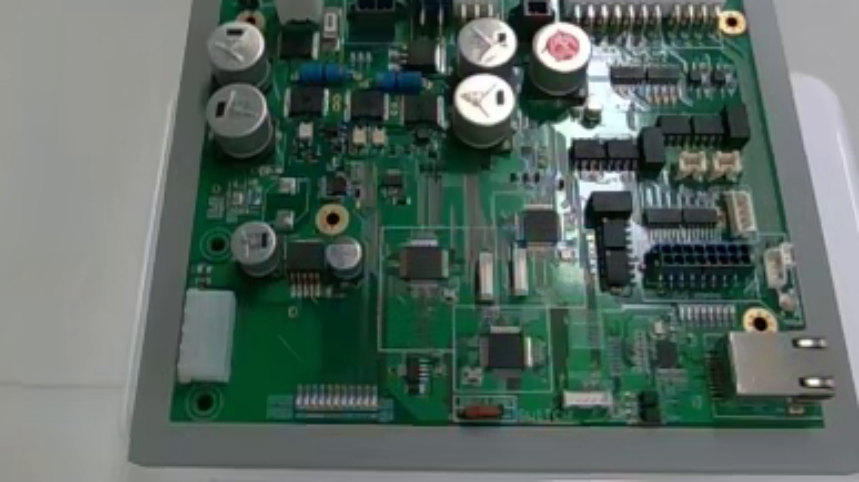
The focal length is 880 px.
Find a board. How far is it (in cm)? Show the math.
Position in the image: (529, 274)
Edge pixels: (196, 201), (784, 213)
Span in pixels = sqrt((784 - 196)**2 + (213 - 201)**2) = 588 px
Actual span ~ 17.1 cm
Depth = focal length * actual span / span in pixels = 880 * 17.1 / 588 = 25.6 cm
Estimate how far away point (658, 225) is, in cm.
24.9
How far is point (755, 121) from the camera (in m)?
0.26
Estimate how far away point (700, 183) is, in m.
0.25
